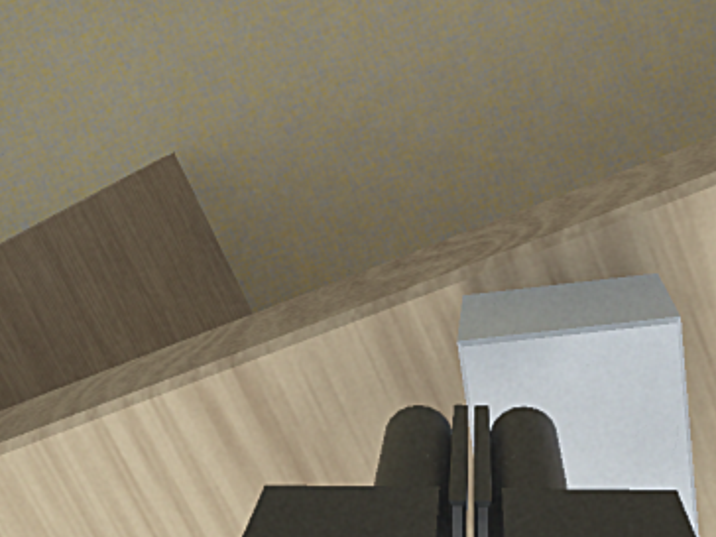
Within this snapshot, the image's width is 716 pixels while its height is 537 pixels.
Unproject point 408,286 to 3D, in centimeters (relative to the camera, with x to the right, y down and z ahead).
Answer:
(1.0, 0.3, 18.1)

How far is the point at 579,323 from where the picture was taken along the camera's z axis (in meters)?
0.15

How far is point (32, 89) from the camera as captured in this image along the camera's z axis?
103.5 cm

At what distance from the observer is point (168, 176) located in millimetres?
997

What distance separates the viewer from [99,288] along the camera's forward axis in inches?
31.36

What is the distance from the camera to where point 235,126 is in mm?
1014

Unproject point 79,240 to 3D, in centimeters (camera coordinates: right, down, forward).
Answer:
(-23.0, -2.4, 79.4)

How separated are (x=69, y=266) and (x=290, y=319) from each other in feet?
2.00

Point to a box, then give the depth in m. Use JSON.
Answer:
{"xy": [589, 376], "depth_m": 0.152}

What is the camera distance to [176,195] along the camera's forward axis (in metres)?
1.00

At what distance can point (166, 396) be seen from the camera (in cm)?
19.3

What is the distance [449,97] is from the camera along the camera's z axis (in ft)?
3.17
